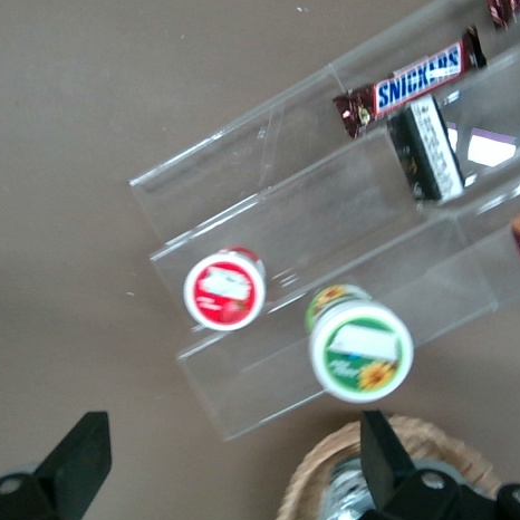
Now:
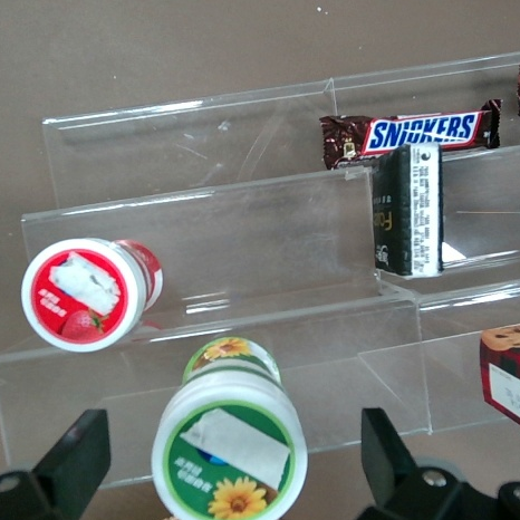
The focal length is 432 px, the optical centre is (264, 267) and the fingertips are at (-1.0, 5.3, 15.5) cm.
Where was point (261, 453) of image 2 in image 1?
[380, 343]
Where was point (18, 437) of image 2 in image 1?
[215, 396]
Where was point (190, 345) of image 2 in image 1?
[300, 305]
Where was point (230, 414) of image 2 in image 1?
[353, 326]
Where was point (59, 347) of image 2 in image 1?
[224, 330]
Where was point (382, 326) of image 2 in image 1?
[434, 243]
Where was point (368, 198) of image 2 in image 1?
[392, 150]
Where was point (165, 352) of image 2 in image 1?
[285, 314]
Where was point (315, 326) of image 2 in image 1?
[385, 259]
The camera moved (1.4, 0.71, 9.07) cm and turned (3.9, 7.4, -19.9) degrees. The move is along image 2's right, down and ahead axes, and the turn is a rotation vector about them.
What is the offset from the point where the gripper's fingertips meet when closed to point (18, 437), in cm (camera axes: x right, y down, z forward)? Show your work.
Same point in image 1: (215, 396)
Lens distortion: small
Corrected for the turn = (215, 396) rotated by (-3.9, -7.4, 19.9) degrees = (108, 397)
Parallax in x = 108 - 18 = 90 px
Pixels from centre = 108 - 264 = -156 px
Depth = (focal length * move right - pixels from centre * move ahead) / parallax = (432 * 1.4 - (-156) * 9.07) / 90 = (604.8 - (-1414.92)) / 90 = 2019.72 / 90 = 22.4 cm
Right of the camera ≈ -12.9 cm
Down from the camera ≈ 9.0 cm
From the fingertips = (right, down, depth) - fingertips = (-12.9, 9.0, 22.4) - (-1.0, 5.3, 15.5) = (-11.9, 3.7, 6.9) cm
Between the fingers? no
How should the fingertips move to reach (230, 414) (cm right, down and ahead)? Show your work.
Same point in image 1: (353, 326)
Lens distortion: small
Corrected for the turn = (353, 326) rotated by (-3.9, -7.4, 19.9) degrees = (268, 372)
Parallax in y = 372 - 414 = -42 px
Pixels from centre = 372 - 267 = 105 px
Depth = (focal length * move down - pixels from centre * move ahead) / parallax = (432 * 0.71 - 105 * 9.07) / (-42) = (306.72 - 952.35) / (-42) = -645.63 / (-42) = 15.4 cm
Right of the camera = (x - centre x) * depth / focal length = (230 - 264) * 15.4 / 432 = -1.2 cm
Down from the camera = (y - centre y) * depth / focal length = (414 - 267) * 15.4 / 432 = 5.2 cm
From the fingertips = (right, down, depth) - fingertips = (-1.2, 5.2, 15.4) - (-1.0, 5.3, 15.5) = (-0.2, -0.1, -0.1) cm
Between the fingers? yes
